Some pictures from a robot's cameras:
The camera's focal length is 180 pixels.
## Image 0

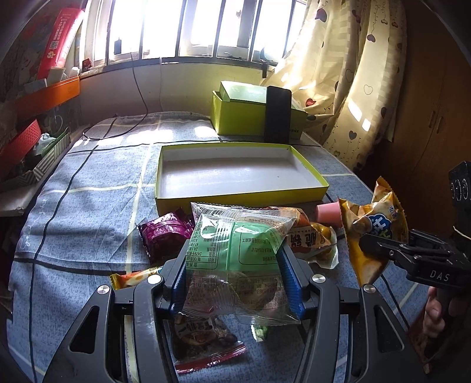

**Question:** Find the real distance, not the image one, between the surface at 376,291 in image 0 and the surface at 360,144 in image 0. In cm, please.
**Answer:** 98.5 cm.

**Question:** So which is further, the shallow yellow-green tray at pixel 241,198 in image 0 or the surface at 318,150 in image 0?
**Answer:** The surface at 318,150 in image 0.

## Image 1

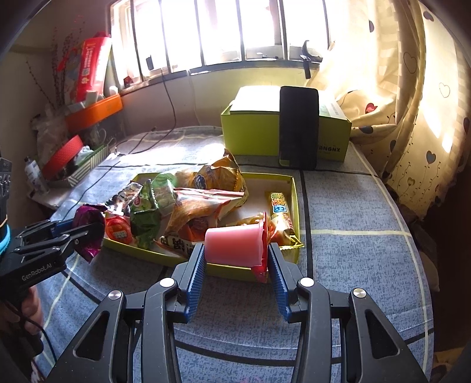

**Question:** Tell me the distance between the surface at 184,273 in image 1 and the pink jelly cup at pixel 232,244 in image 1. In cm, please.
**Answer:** 3.5 cm.

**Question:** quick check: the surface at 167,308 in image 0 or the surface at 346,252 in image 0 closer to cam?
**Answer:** The surface at 167,308 in image 0.

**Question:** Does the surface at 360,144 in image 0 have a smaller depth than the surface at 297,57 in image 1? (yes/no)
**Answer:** No.

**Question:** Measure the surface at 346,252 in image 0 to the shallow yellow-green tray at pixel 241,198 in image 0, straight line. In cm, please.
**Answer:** 17.8 cm.

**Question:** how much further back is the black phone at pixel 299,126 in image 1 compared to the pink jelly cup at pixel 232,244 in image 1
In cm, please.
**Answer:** 19.4 cm.

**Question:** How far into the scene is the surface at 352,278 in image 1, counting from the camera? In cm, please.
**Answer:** 15.7 cm.

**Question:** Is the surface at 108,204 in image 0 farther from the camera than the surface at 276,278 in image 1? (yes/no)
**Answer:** Yes.

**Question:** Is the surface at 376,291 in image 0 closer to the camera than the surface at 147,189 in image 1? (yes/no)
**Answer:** Yes.

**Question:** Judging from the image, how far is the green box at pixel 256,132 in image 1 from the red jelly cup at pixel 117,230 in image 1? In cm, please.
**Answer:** 30.4 cm.

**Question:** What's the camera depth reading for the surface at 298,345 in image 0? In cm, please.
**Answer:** 12.7 cm.

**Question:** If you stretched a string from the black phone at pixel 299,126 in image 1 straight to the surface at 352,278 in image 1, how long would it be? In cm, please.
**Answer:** 26.5 cm.

